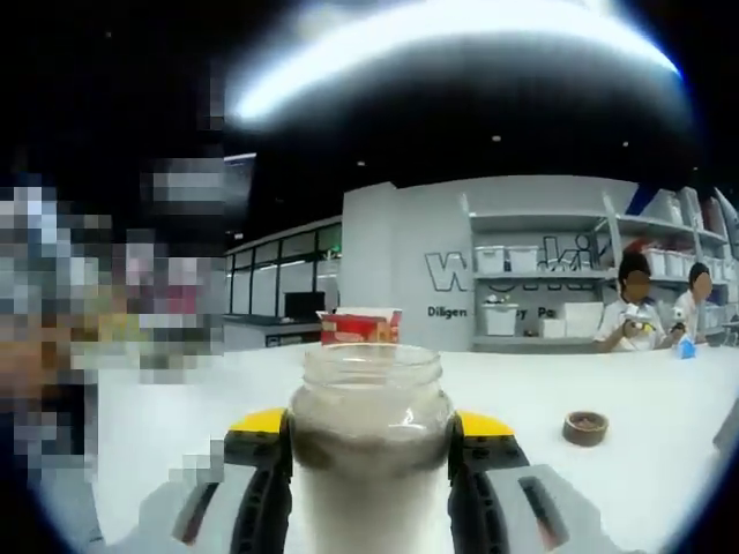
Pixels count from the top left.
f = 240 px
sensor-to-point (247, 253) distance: 5.19 meters
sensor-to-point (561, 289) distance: 2.04 meters
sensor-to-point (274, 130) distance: 1.86 meters
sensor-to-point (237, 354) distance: 0.81 meters
